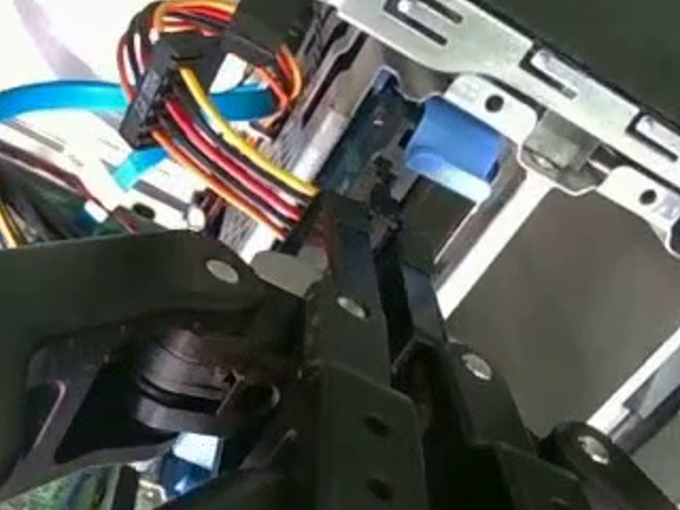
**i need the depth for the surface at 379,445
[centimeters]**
8.7 cm

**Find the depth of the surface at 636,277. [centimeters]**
21.0 cm

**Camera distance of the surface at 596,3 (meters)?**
0.128 m

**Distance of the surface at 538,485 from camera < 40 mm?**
nope

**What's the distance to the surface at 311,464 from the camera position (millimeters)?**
81 mm

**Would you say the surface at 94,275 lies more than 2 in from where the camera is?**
yep

